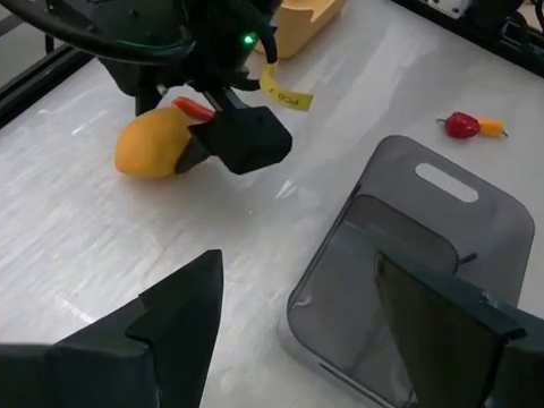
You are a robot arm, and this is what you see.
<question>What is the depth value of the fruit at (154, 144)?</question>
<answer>It's 30 centimetres away.</answer>
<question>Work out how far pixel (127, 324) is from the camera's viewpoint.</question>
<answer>It's about 6 centimetres away.</answer>
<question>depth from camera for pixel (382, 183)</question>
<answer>That's 35 centimetres.</answer>
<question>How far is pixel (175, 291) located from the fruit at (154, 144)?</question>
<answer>That's roughly 25 centimetres.</answer>
